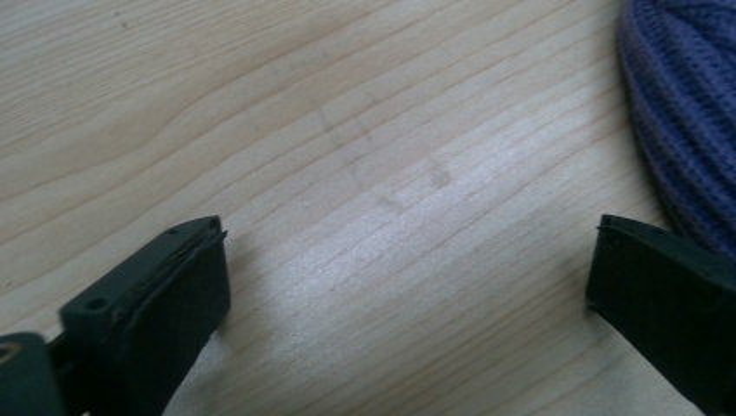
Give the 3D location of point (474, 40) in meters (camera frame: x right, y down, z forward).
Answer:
(0.037, -0.059, 0.131)

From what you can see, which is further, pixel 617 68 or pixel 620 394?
pixel 617 68

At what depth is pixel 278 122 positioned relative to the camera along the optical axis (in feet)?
0.400

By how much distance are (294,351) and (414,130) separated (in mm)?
77

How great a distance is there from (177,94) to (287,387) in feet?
0.318

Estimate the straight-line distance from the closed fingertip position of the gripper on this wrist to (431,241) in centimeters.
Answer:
1.0

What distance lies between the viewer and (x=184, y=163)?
0.117m

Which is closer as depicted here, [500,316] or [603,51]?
[500,316]

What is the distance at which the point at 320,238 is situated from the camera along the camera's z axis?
0.376 ft

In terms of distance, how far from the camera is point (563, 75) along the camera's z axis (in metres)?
0.130

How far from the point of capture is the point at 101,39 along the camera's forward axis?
126mm

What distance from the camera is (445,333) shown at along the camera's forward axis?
0.355ft

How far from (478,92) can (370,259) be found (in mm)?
67

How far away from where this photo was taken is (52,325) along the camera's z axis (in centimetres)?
10.6

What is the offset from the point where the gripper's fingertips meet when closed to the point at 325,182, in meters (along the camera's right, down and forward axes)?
(-0.023, -0.015, 0.005)

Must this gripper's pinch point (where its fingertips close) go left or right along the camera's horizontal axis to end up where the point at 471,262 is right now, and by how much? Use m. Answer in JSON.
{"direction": "right", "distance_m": 0.021}

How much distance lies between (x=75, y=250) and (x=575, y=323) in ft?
0.484

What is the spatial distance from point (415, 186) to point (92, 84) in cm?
11.0

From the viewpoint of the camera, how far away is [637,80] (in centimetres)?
12.1

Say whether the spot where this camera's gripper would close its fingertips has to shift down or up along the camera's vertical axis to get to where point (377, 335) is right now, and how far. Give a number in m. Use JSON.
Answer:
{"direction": "down", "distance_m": 0.029}

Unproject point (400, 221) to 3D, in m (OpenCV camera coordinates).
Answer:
(0.010, 0.004, 0.116)

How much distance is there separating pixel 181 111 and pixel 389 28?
0.075 meters

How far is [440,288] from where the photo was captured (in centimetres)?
11.1

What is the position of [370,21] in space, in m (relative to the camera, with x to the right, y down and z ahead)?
(0.001, -0.065, 0.131)
